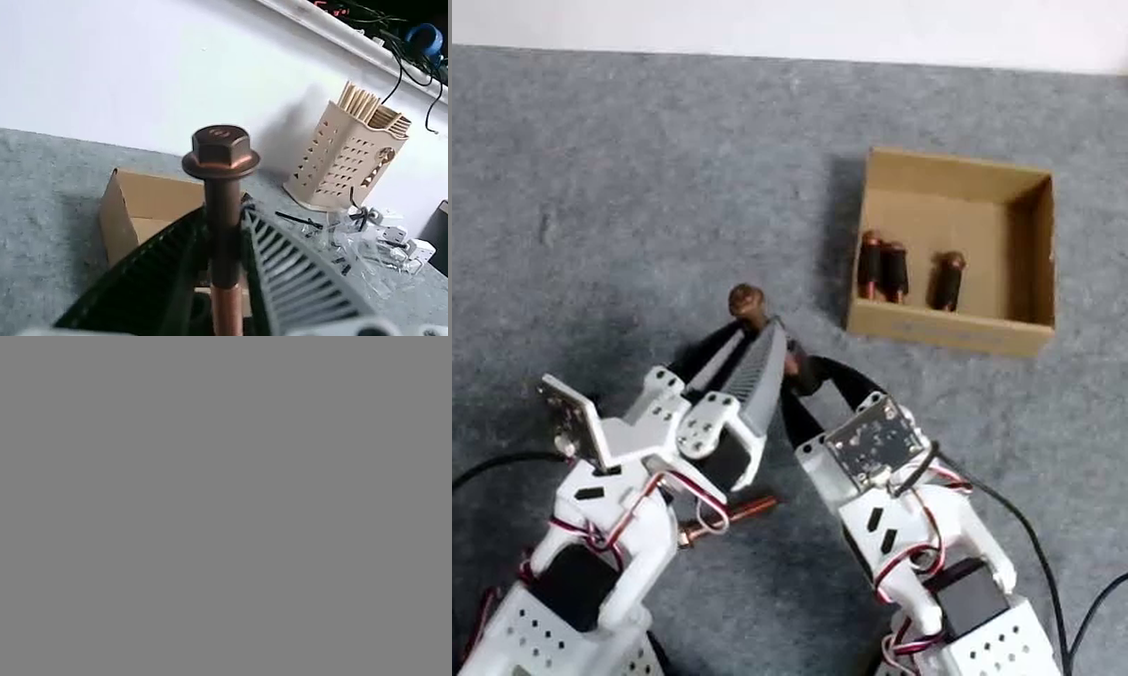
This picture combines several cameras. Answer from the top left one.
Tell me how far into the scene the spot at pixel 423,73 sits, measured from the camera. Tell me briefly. Estimated at 730 mm.
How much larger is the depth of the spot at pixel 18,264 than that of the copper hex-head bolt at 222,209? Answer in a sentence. That's about 173 mm.
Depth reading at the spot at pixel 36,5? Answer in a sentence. I'd estimate 390 mm.
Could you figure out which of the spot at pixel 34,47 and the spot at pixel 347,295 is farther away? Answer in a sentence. My answer is the spot at pixel 34,47.
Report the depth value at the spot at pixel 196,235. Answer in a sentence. It's about 114 mm away.
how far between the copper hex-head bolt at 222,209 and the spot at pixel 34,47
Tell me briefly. Best guess: 379 mm.
